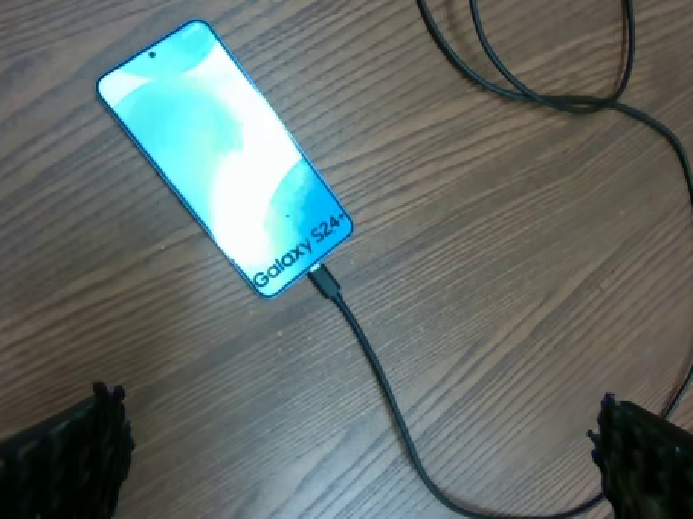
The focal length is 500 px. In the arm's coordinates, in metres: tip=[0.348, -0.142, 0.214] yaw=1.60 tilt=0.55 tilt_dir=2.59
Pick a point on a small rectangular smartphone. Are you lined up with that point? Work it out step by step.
Small rectangular smartphone: pixel (180, 96)
Where the gripper would land: (249, 296)
Error right in the image ~ -0.041 m
Error up in the image ~ 0.115 m
Image right, in the arm's axes = (cos(yaw), sin(yaw)) = (cos(1.60), sin(1.60)) = (-0.029, 1.000)
Image up, in the arm's axes = (-sin(yaw), cos(yaw)) = (-1.000, -0.029)
Move = error right * image right + error up * image up = -0.041 * (-0.029, 1.000) + 0.115 * (-1.000, -0.029) = (-0.114, -0.044) m
Target = tip + move = (0.348, -0.142) + (-0.114, -0.044) = (0.234, -0.186) m
Length of the move = sqrt((-0.114)**2 + (-0.044)**2) = 0.122 m
Lined up (within 0.02 m)? 0.122 >= 0.02, so no
